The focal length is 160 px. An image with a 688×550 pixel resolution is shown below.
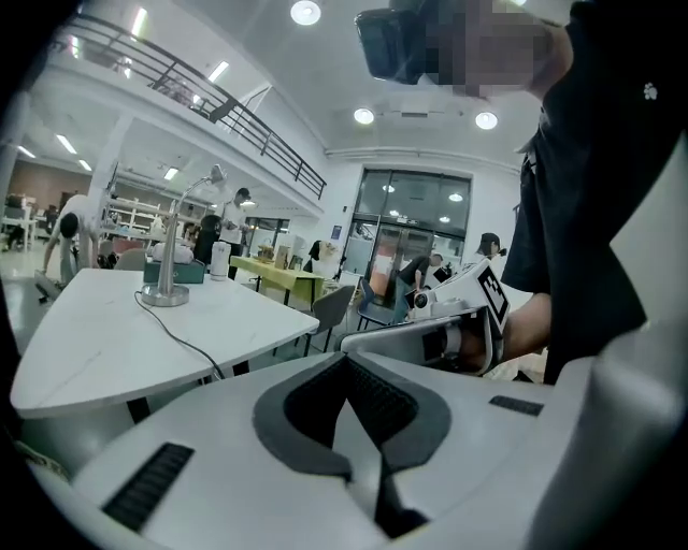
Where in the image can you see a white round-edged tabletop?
(87, 356)

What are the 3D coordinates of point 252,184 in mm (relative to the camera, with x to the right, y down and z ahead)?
(-2164, -2128, 3260)

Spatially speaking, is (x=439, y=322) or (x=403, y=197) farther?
(x=403, y=197)

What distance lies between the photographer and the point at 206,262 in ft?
4.516

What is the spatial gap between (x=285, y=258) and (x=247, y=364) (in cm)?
149.8

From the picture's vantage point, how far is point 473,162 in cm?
339.1

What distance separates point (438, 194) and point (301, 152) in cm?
419.5

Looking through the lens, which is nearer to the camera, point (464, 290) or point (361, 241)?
point (464, 290)

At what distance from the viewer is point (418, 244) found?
4377 millimetres

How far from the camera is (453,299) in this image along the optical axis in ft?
0.500

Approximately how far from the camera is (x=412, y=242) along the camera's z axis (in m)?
4.450

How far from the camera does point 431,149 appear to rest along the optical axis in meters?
3.647

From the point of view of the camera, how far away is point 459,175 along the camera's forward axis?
3.869 meters

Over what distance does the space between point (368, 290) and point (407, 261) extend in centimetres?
291.2

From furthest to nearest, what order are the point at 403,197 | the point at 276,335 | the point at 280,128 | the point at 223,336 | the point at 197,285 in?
the point at 403,197, the point at 280,128, the point at 197,285, the point at 276,335, the point at 223,336

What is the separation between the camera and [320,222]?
5.239 metres

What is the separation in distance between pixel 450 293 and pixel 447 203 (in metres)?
5.316

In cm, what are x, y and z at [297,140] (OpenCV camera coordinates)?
(-131.2, -376.1, 371.4)

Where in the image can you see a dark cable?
[184,341]

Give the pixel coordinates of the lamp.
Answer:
(165, 295)
